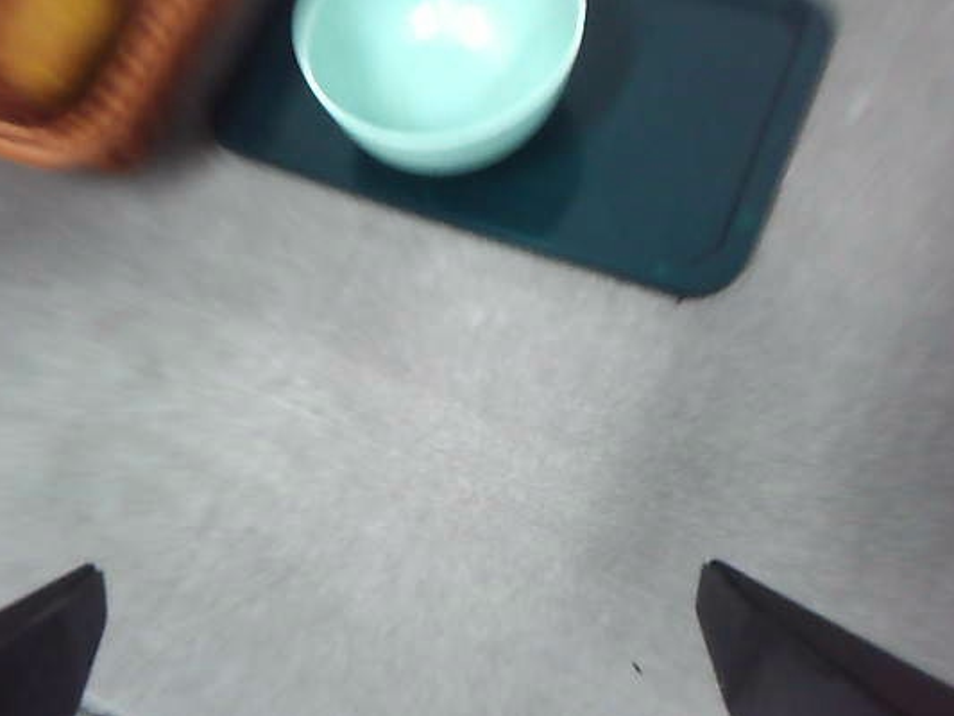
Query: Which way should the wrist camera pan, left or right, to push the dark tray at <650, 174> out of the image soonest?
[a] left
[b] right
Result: a
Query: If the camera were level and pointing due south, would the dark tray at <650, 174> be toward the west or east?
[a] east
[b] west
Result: b
